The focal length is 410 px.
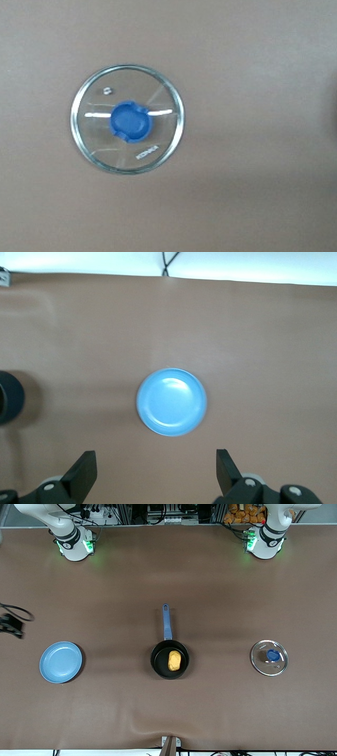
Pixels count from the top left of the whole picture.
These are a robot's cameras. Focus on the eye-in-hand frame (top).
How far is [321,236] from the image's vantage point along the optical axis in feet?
2.32

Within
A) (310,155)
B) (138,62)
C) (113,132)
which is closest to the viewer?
(113,132)

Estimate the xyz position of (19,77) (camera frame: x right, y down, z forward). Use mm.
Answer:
(-226, -73, 608)

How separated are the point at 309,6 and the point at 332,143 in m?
0.23

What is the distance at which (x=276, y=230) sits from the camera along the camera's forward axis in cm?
69.2

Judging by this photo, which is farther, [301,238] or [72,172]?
[301,238]

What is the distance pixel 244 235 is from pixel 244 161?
0.12 meters

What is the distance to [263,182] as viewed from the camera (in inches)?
26.93

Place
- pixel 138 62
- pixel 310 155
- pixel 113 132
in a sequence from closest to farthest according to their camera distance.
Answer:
pixel 113 132 → pixel 138 62 → pixel 310 155

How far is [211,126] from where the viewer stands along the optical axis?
0.66 meters

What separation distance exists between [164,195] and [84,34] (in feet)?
0.92

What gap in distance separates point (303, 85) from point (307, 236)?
0.25 m

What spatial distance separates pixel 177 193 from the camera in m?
0.66

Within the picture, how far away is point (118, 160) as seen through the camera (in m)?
0.64

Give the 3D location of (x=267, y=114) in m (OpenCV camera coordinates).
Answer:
(0.156, -0.019, 0.679)

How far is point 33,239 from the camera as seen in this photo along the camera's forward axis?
625mm

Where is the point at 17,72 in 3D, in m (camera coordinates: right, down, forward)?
(-0.229, -0.081, 0.607)

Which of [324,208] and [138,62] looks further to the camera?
[324,208]

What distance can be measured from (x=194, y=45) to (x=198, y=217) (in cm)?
27.4

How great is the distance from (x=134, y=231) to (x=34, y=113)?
9.55 inches

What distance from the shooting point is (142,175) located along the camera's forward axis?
0.65 m

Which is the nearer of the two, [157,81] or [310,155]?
[157,81]

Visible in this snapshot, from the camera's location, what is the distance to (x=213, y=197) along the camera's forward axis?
2.202 feet
